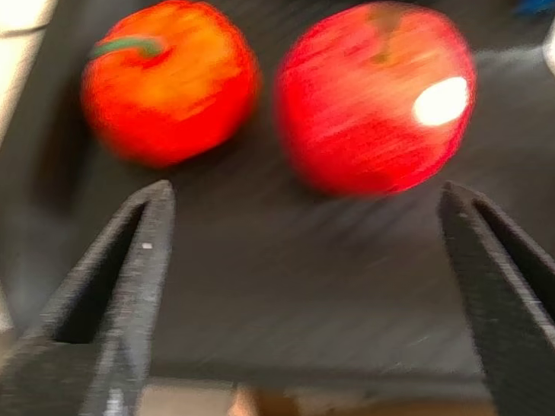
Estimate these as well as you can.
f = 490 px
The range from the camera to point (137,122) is 23.1 centimetres.
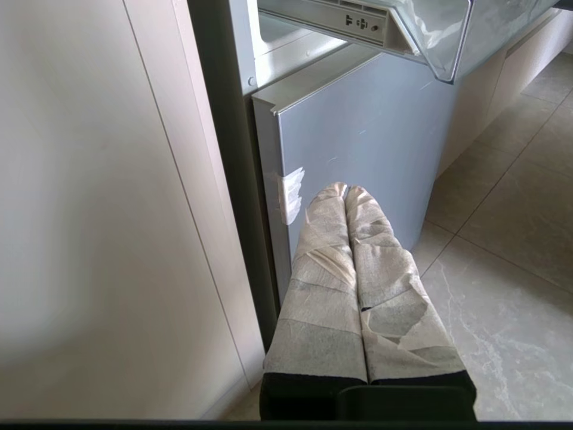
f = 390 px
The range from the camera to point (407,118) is 73.6 centimetres.
